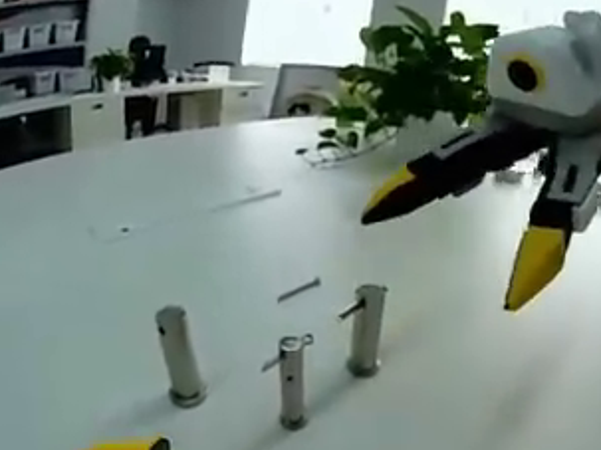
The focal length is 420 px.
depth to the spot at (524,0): 81 in.
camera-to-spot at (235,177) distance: 29 in.
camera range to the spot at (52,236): 19 in.
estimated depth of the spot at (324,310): 14 in.
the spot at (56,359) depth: 11 in.
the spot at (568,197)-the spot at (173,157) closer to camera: The spot at (568,197).
